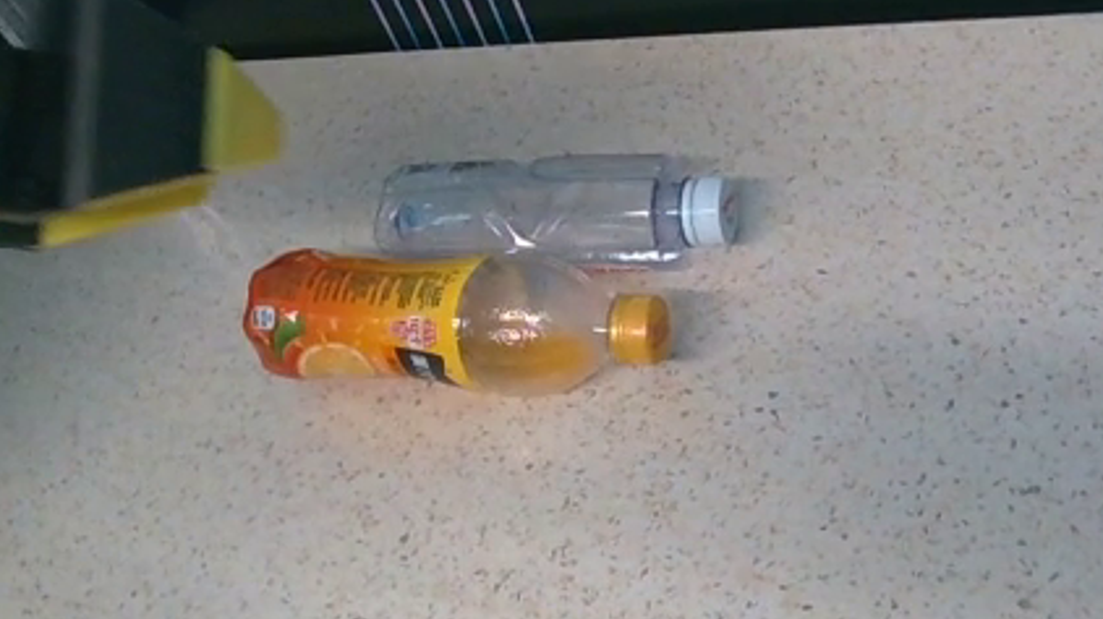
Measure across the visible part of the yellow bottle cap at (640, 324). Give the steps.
True span ~ 2.8 cm
Endpoints: (640, 296), (640, 364)
Span in the image = 364 - 296 = 68 px
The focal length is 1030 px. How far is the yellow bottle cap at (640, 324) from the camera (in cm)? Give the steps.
Distance from the camera = focal length * true span / span in the image = 1030 * 2.8 / 68 = 42.4 cm
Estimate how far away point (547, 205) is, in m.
0.49
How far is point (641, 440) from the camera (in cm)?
43.9
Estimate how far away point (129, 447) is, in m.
0.54
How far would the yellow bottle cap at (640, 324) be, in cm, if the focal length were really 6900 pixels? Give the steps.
Distance from the camera = focal length * true span / span in the image = 6900 * 2.8 / 68 = 284.1 cm
